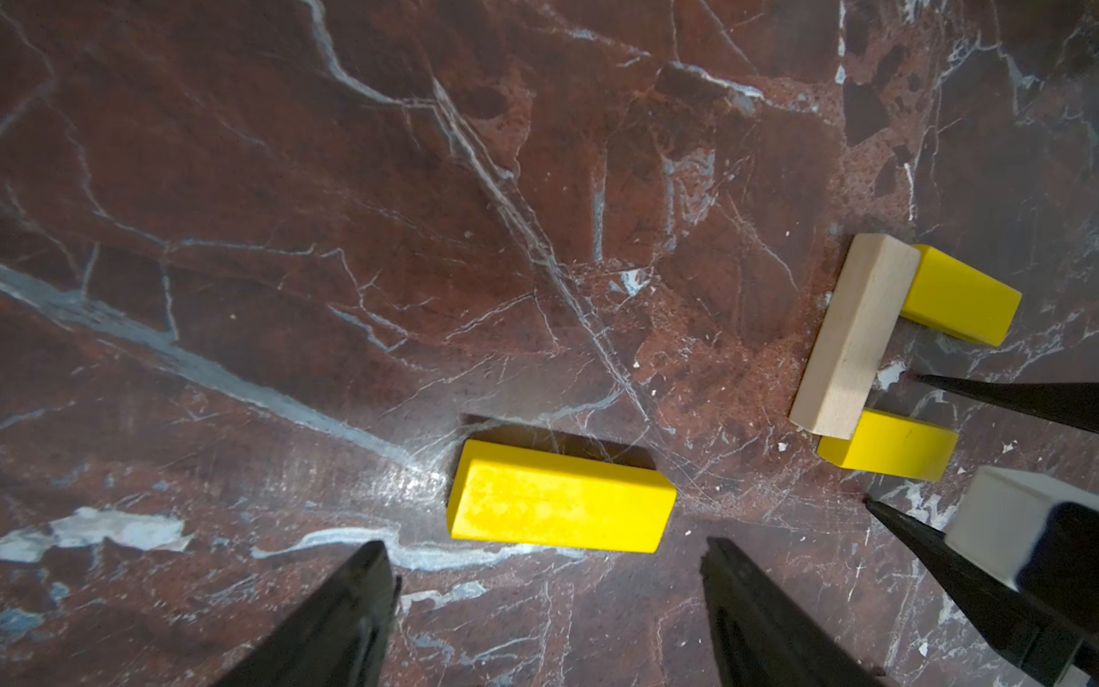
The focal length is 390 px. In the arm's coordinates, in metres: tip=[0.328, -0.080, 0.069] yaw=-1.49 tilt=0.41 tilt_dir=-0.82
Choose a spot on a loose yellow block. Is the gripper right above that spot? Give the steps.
Loose yellow block: pixel (561, 500)
Going straight down, the gripper lands at: (507, 467)
Gap right in the picture: about 0.021 m
Gap up in the picture: about -0.016 m
Picture right, in the arm's axes = (cos(yaw), sin(yaw)) = (cos(-1.49), sin(-1.49)) = (0.081, -0.997)
Picture up, in the arm's axes = (-sin(yaw), cos(yaw)) = (0.997, 0.081)
Move = gap right * picture right + gap up * picture up = 0.021 * (0.081, -0.997) + (-0.016) * (0.997, 0.081) = (-0.014, -0.022) m
Target = tip + move = (0.328, -0.080) + (-0.014, -0.022) = (0.314, -0.102) m
Length of the move = sqrt((-0.014)^2 + (-0.022)^2) = 0.026 m
Lined up (within 0.02 m)? 0.026 >= 0.02, so no
